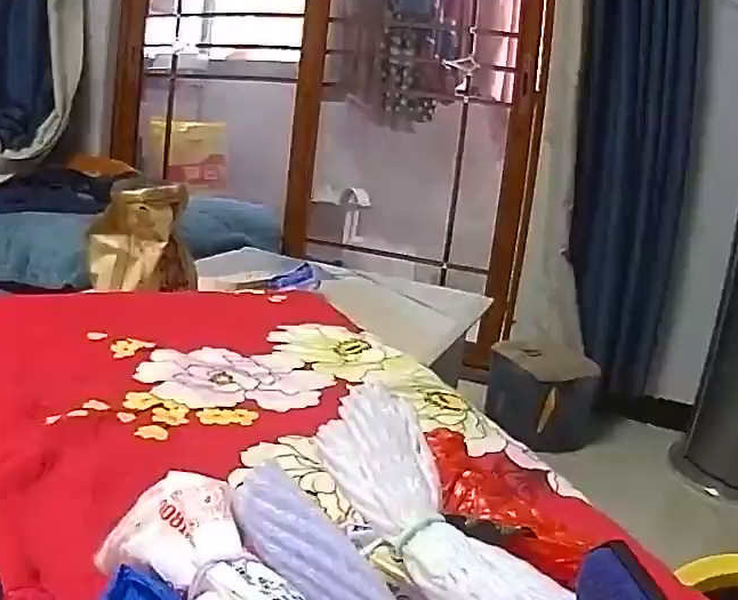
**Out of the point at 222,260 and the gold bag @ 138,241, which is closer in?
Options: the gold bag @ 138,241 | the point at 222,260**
the gold bag @ 138,241

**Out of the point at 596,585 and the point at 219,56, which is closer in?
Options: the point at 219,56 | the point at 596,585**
the point at 596,585

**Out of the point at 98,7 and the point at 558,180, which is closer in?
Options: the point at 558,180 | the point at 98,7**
the point at 558,180

